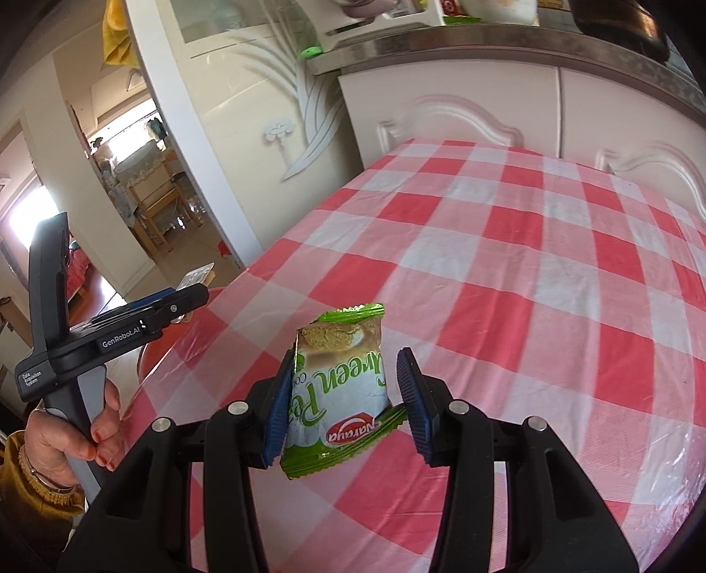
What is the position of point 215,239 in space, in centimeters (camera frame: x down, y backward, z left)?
(-35.1, -178.2, 98.0)

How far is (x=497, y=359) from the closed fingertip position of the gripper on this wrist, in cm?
8.7

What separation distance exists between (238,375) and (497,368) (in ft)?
0.58

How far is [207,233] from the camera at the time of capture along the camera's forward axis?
1.90 meters

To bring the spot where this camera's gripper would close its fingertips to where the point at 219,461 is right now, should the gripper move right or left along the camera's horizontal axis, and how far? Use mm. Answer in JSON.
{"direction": "left", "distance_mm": 34}

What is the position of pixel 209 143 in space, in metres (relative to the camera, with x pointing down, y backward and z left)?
(-0.232, -0.346, 0.224)

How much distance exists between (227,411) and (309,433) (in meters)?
0.03

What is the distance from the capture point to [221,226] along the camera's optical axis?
16.66 inches

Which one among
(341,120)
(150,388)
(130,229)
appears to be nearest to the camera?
(150,388)

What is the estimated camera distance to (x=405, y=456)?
118 millimetres

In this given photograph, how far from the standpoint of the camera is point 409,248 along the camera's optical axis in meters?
0.23

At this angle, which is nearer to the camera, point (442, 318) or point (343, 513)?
point (343, 513)

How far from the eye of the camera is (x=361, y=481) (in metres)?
0.11

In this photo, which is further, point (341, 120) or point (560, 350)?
point (341, 120)

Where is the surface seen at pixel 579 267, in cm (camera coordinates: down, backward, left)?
(-1.6, -15.7, -18.2)

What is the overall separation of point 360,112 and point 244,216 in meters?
0.30

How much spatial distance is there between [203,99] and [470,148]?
449mm

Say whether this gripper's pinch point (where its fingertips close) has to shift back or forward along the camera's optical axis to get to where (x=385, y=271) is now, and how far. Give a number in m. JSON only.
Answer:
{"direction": "forward", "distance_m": 0.086}

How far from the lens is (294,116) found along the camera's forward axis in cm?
47.7

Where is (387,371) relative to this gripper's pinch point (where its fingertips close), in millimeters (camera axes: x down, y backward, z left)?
(14, -27, -22)

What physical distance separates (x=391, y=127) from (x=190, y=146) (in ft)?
1.17

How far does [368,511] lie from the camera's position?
102 millimetres

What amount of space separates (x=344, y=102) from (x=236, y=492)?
27.61 inches

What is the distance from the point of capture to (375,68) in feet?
1.18

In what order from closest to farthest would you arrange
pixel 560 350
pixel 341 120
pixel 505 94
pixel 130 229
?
pixel 560 350
pixel 505 94
pixel 341 120
pixel 130 229

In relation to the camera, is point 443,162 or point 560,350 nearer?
point 560,350

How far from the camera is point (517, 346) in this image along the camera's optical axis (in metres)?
0.14
